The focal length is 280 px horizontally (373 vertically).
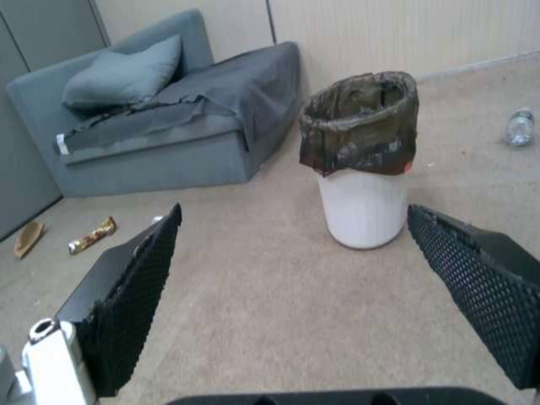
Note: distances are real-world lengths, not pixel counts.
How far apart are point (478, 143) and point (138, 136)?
1334 mm

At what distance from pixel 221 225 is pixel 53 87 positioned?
141.4cm

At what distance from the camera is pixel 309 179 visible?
1.05 m

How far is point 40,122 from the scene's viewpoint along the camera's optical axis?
62.27 inches

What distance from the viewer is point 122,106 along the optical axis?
153.9cm

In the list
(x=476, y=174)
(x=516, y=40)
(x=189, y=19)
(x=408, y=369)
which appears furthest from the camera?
(x=189, y=19)

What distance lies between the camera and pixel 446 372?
44.4 cm

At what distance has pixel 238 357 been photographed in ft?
1.89

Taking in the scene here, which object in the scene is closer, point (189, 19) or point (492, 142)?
point (492, 142)

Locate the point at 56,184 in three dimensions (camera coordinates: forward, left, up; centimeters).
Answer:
(180.7, 140.6, 11.5)

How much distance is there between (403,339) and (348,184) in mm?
253

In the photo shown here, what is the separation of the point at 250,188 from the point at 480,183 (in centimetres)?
75.2

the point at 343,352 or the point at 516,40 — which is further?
the point at 516,40

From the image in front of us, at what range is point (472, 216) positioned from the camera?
659 mm

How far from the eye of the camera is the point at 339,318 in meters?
0.57

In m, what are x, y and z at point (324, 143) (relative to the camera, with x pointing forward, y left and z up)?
(0.588, -0.116, 0.102)

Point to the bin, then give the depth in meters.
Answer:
(360, 160), 0.566 meters

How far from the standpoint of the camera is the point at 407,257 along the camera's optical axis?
0.63 metres
